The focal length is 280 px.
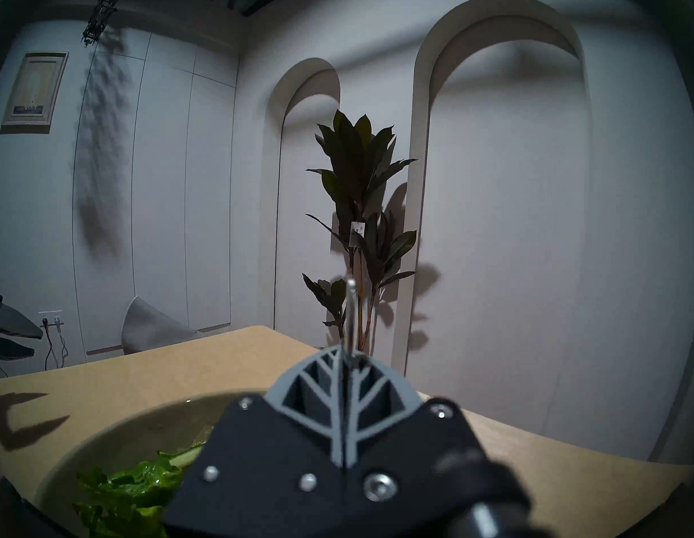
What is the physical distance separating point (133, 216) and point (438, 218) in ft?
6.910

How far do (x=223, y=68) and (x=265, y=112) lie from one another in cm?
66.6

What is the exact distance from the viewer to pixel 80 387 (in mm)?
308

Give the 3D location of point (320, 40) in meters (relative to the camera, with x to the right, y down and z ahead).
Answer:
(-0.179, -1.548, 1.690)

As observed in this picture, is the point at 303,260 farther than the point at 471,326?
Yes

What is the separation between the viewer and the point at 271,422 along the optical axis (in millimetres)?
71

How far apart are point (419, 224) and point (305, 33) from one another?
5.318 feet

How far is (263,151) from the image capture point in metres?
2.164

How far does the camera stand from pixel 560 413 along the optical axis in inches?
40.18

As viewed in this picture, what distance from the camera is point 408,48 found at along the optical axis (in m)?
1.313

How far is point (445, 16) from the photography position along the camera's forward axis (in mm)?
1176

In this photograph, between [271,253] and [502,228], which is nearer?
[502,228]

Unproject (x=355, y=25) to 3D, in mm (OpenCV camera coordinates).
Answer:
(57, -1495, 1506)

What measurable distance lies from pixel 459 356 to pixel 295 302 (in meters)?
1.322

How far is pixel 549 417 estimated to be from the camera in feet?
3.456

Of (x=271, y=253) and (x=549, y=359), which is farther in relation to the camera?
(x=271, y=253)

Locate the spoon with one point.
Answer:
(350,315)

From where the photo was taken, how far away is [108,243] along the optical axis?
1.736m
